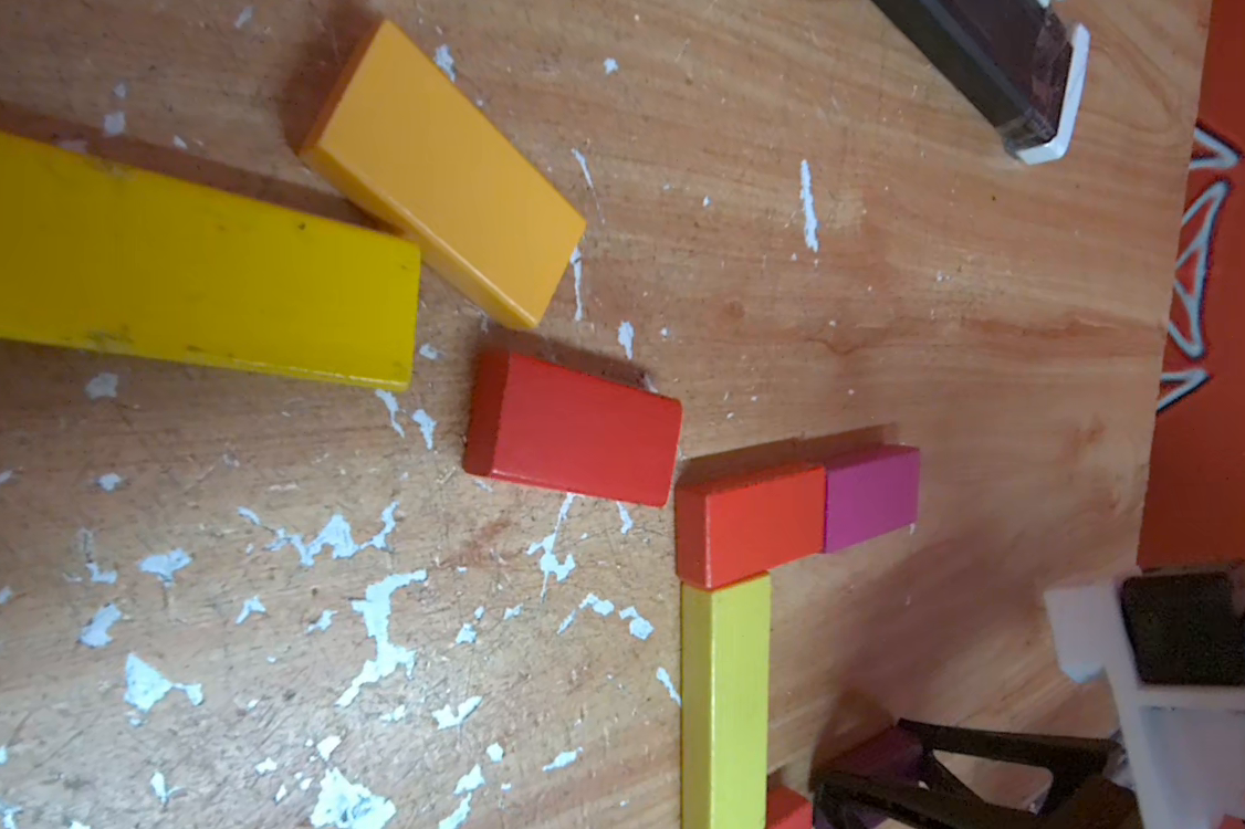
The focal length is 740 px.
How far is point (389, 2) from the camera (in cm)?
16.0
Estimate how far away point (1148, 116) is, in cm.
40.2
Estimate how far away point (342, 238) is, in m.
0.147
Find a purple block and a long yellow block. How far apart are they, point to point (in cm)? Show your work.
Purple block: at (869, 476), depth ≈ 26.8 cm
Long yellow block: at (722, 615), depth ≈ 23.4 cm
Gap in the image plane ≈ 7.5 cm
Depth gap = 26.8 - 23.4 = 3.4 cm
Total distance = √(gap in the image plane² + depth gap²) = √(7.5² + 3.4²) = 8.2 cm
